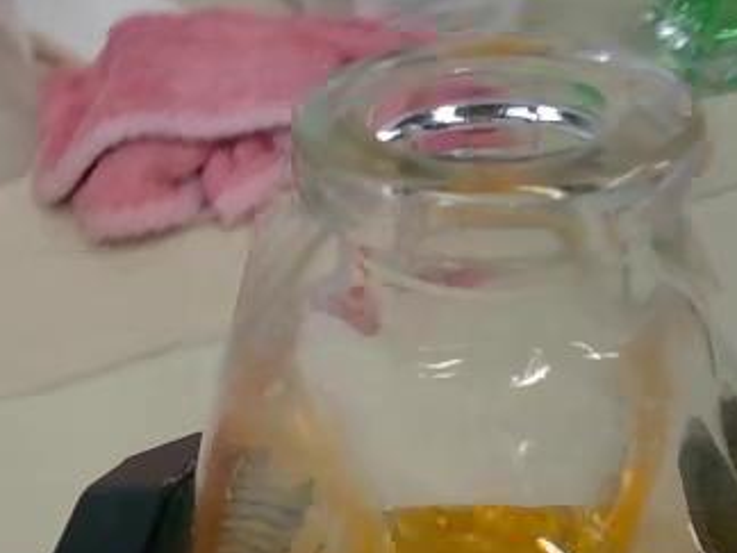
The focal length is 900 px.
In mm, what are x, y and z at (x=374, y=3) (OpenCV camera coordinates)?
(3, -112, 386)

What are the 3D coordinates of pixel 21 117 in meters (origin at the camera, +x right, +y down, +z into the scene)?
(-0.130, -0.059, 0.350)

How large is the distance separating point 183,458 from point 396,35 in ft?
0.979

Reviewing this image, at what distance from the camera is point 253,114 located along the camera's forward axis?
0.333m

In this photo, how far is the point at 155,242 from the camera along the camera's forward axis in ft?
1.071

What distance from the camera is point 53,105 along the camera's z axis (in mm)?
354

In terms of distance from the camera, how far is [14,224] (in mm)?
339

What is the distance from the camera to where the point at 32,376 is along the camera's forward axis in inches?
10.93

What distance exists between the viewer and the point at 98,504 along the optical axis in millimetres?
71

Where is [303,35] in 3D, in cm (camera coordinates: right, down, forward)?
(-2.4, -9.0, 34.9)

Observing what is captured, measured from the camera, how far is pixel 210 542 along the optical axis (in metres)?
0.068

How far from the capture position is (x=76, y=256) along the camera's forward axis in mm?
324

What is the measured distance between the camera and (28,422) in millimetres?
262
